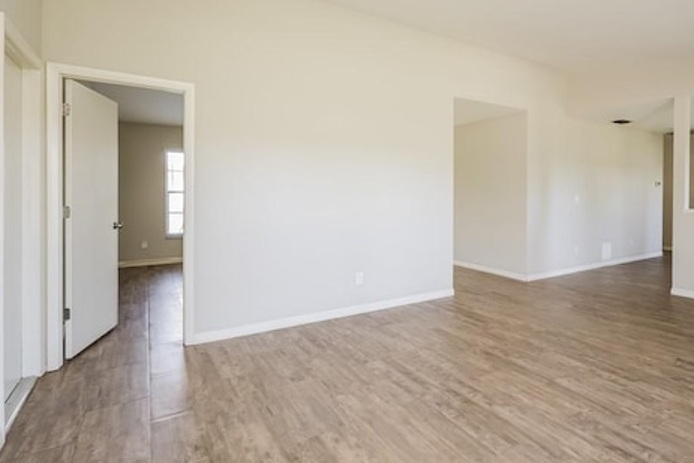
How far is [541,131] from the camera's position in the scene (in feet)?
18.2

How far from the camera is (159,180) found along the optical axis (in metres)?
8.07

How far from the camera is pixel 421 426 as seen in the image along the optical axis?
2.24 metres

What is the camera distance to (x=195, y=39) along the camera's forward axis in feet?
11.1

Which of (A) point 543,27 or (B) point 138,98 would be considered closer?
(A) point 543,27

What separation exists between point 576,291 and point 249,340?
3987mm

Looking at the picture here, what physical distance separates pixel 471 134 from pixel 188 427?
5.59m

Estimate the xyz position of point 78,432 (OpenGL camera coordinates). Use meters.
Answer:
(-1.37, -1.03, -2.40)

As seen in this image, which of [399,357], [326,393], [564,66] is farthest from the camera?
[564,66]

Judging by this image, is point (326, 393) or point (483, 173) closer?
point (326, 393)

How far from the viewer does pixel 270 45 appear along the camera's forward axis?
3638 mm

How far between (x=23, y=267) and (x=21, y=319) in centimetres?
34

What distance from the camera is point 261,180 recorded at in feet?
12.1

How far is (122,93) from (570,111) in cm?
624

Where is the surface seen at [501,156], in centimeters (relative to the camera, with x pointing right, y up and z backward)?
(233, 113, -583)

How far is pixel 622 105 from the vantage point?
505cm

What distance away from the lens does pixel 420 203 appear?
457 cm

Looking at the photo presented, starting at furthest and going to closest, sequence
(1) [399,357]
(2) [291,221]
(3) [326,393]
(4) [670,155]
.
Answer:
1. (4) [670,155]
2. (2) [291,221]
3. (1) [399,357]
4. (3) [326,393]

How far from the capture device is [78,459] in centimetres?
216

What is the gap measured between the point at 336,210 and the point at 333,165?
44cm

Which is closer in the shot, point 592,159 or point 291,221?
point 291,221

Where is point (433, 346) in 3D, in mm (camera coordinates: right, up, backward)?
(730, -937, -3340)

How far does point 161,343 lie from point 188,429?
4.89 ft
